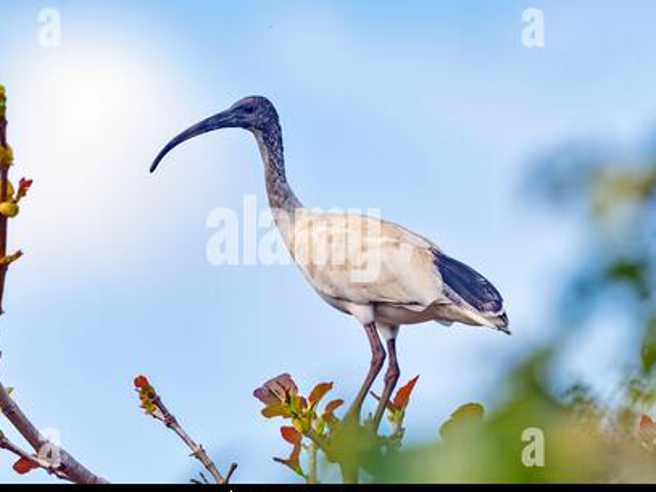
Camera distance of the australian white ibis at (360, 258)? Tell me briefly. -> The depth of the australian white ibis at (360, 258) is 2.260 m.
